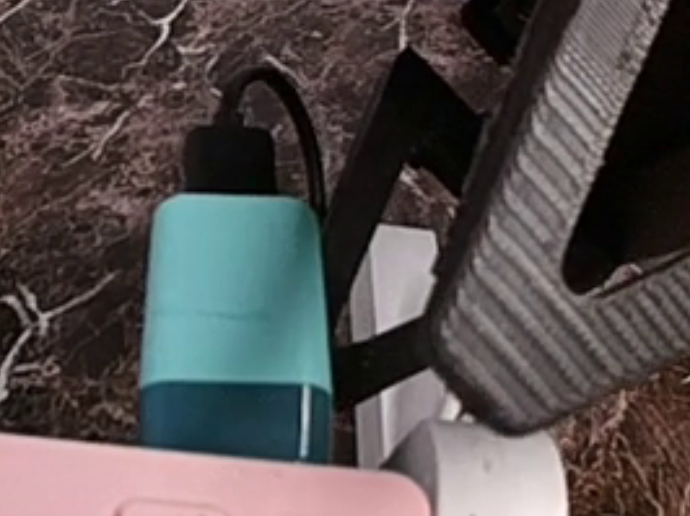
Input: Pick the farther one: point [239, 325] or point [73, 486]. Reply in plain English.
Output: I'd go with point [239, 325].
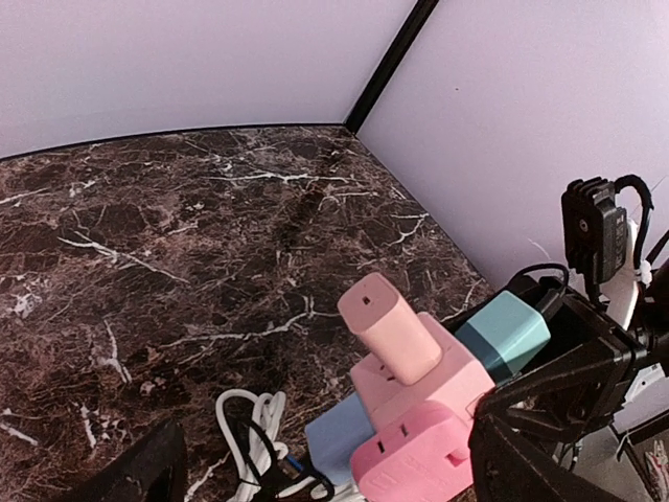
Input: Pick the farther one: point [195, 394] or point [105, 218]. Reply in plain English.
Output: I'd go with point [105, 218].
